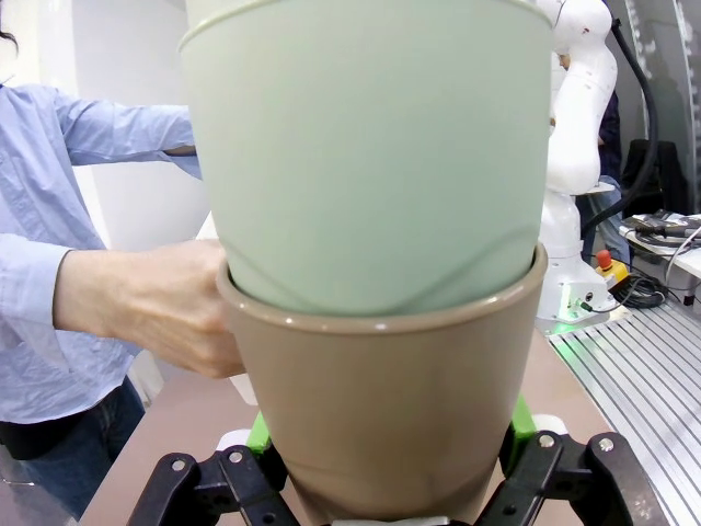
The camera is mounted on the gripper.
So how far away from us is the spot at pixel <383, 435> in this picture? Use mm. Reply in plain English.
Measured from the camera, the spot at pixel <383, 435> is 74 mm away.
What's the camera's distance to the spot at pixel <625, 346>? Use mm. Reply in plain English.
Seen from the camera, the spot at pixel <625, 346> lies at a depth of 660 mm.
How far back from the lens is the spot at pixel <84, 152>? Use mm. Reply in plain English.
In camera coordinates, the spot at pixel <84, 152> has a depth of 568 mm.
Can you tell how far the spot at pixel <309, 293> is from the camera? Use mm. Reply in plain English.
The range from the camera to the spot at pixel <309, 293> is 68 mm.
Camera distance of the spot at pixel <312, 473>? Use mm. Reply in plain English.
The camera depth at the spot at pixel <312, 473> is 88 mm.
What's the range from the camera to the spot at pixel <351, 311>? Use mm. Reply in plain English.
Judging by eye, the spot at pixel <351, 311> is 67 mm from the camera.
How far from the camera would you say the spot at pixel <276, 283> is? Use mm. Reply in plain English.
The picture puts the spot at pixel <276, 283> at a depth of 70 mm.
